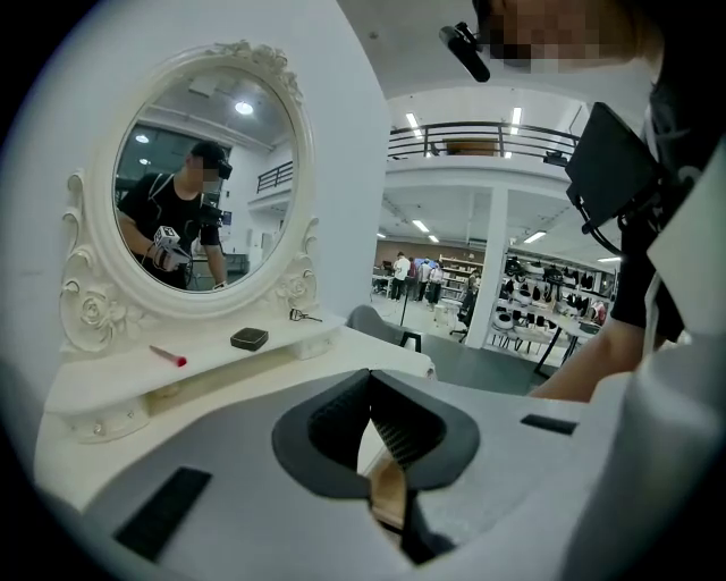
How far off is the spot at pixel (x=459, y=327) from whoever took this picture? ~347.0 centimetres.
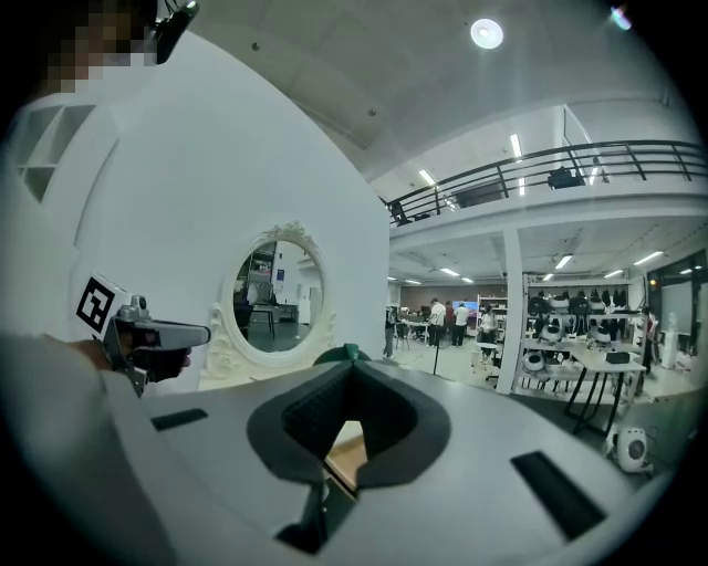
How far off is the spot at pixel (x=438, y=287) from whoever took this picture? ~546.1 centimetres.
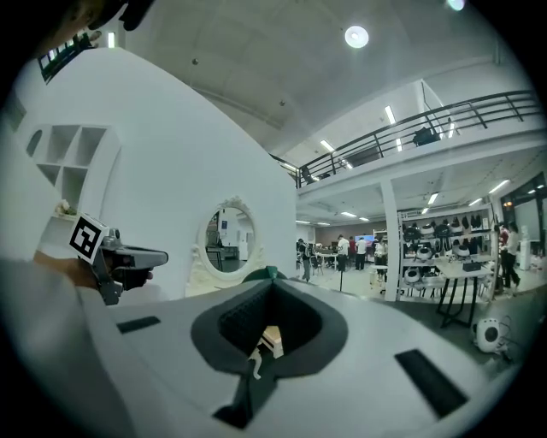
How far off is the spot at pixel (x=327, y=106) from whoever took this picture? ~306.7 centimetres.
